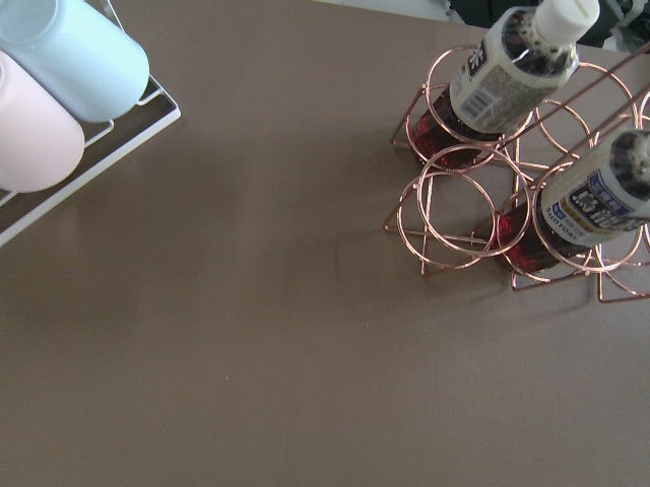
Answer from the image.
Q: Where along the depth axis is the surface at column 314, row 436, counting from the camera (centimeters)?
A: Looks like 40.2 cm.
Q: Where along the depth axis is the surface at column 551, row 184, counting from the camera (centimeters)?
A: I'd estimate 36.5 cm.
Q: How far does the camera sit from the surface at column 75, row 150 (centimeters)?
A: Somewhere near 33.9 cm.
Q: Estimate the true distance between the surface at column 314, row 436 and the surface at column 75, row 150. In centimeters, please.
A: They're about 29.3 cm apart.
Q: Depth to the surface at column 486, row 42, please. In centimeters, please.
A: I'd say 32.6 cm.
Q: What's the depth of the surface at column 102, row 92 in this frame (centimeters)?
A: Maybe 32.3 cm.
